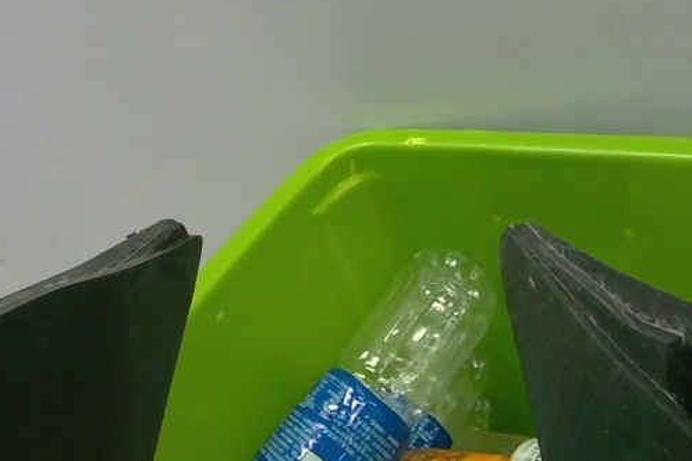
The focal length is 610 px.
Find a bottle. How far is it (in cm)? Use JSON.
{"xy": [336, 444], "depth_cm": 30.5}
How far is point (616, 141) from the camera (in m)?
0.298
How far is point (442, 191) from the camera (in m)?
0.362
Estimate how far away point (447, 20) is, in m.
0.313
